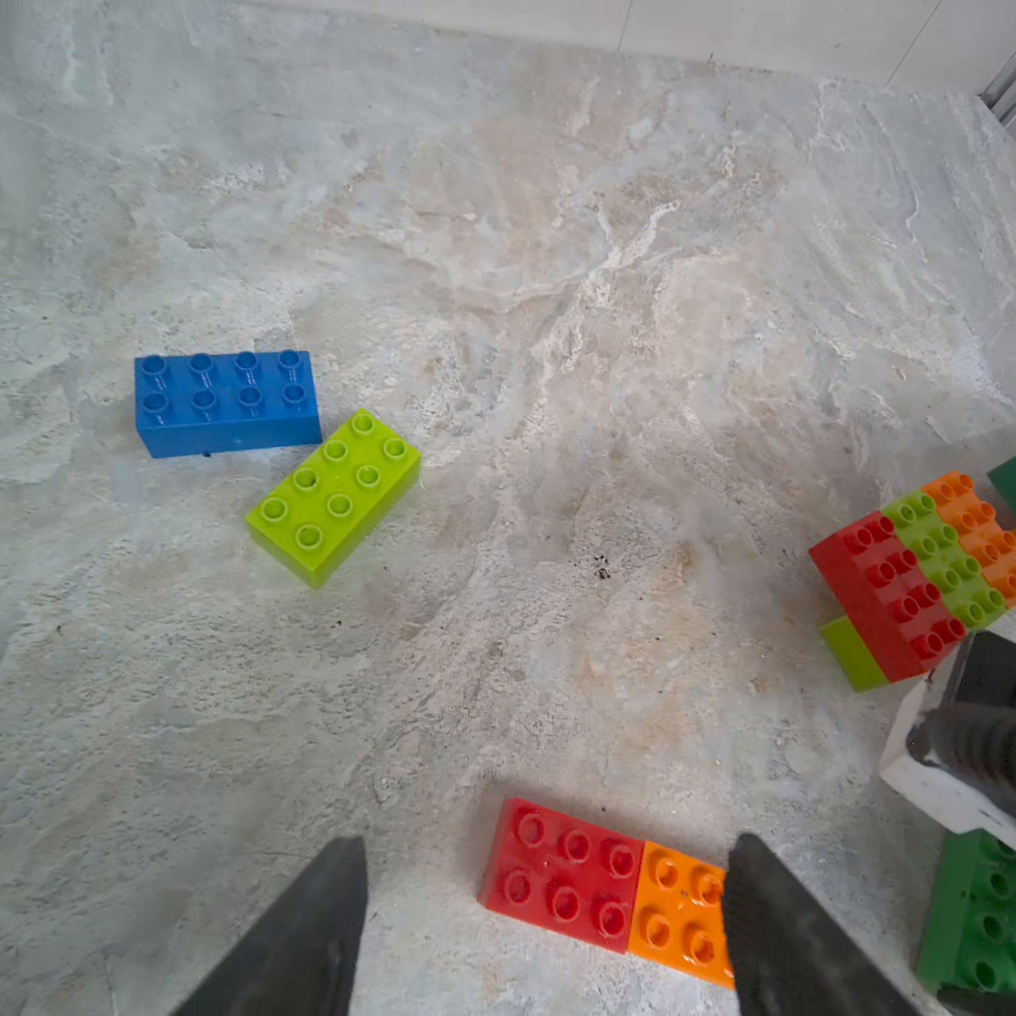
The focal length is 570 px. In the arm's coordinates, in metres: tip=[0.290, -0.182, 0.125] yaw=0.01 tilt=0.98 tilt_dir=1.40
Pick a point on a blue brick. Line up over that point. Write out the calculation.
Blue brick: pixel (233, 400)
Going straight down, the gripper lands at: (461, 854)
Error right in the picture: about -0.100 m
Error up in the picture: about 0.145 m
Picture right, in the arm's axes = (cos(yaw), sin(yaw)) = (cos(0.01), sin(0.01)) = (1.000, 0.010)
Picture up, in the arm's axes = (-sin(yaw), cos(yaw)) = (-0.010, 1.000)
Move = error right * picture right + error up * picture up = -0.100 * (1.000, 0.010) + 0.145 * (-0.010, 1.000) = (-0.101, 0.144) m
New position = tip + move = (0.290, -0.182) + (-0.101, 0.144) = (0.189, -0.038) m
Distance to move = sqrt((-0.101)^2 + 0.144^2) = 0.176 m
Lined up to begin with (within 0.02 m)? 0.176 >= 0.02, so no
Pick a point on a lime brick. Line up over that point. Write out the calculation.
Lime brick: pixel (340, 492)
Going straight down, the gripper lands at: (461, 854)
Error right in the picture: about -0.056 m
Error up in the picture: about 0.114 m
Picture right, in the arm's axes = (cos(yaw), sin(yaw)) = (cos(0.01), sin(0.01)) = (1.000, 0.010)
Picture up, in the arm's axes = (-sin(yaw), cos(yaw)) = (-0.010, 1.000)
Move = error right * picture right + error up * picture up = -0.056 * (1.000, 0.010) + 0.114 * (-0.010, 1.000) = (-0.057, 0.113) m
New position = tip + move = (0.290, -0.182) + (-0.057, 0.113) = (0.233, -0.069) m
Distance to move = sqrt((-0.057)^2 + 0.113^2) = 0.127 m
Lined up to begin with (within 0.02 m)? 0.127 >= 0.02, so no
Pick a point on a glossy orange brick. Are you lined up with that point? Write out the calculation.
Glossy orange brick: pixel (679, 936)
Going straight down, the gripper lands at: (461, 854)
Error right in the picture: about 0.071 m
Error up in the picture: about -0.023 m
Picture right, in the arm's axes = (cos(yaw), sin(yaw)) = (cos(0.01), sin(0.01)) = (1.000, 0.010)
Picture up, in the arm's axes = (-sin(yaw), cos(yaw)) = (-0.010, 1.000)
Move = error right * picture right + error up * picture up = 0.071 * (1.000, 0.010) + (-0.023) * (-0.010, 1.000) = (0.071, -0.022) m
New position = tip + move = (0.290, -0.182) + (0.071, -0.022) = (0.361, -0.204) m
Distance to move = sqrt(0.071^2 + (-0.022)^2) = 0.074 m
Lined up (within 0.02 m)? 0.074 >= 0.02, so no
